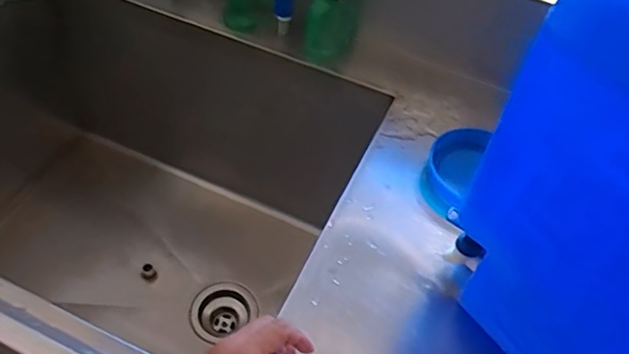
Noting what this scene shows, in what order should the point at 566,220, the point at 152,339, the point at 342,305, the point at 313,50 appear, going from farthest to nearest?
the point at 152,339 → the point at 313,50 → the point at 342,305 → the point at 566,220

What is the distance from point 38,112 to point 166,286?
0.379 m

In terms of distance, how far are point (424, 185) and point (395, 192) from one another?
41 millimetres

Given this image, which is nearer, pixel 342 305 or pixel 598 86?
pixel 598 86

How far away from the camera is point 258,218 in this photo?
3.575 feet

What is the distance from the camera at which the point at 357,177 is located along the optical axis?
714 millimetres

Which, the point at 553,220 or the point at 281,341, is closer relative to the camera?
the point at 553,220

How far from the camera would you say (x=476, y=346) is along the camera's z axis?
60.9 centimetres

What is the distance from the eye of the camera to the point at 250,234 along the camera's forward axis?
42.82 inches

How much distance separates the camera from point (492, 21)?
0.755 meters

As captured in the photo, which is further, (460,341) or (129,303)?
(129,303)

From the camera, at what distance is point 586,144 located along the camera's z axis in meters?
0.378

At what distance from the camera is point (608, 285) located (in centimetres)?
40.1

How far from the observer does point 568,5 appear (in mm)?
366

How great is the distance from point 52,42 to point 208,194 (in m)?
0.377

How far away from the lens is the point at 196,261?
42.79 inches

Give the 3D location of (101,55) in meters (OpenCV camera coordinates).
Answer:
(-0.389, -0.222, 1.047)

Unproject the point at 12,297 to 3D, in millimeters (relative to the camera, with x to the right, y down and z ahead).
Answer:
(-294, 117, 562)

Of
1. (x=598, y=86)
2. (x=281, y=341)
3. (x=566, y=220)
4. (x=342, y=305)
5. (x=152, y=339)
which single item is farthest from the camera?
(x=152, y=339)

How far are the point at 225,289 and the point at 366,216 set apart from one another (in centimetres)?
44.5

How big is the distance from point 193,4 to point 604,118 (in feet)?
2.329

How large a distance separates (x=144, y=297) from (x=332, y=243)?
1.645 feet

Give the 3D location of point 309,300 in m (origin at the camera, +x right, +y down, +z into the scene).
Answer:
(-0.006, 0.128, 0.605)
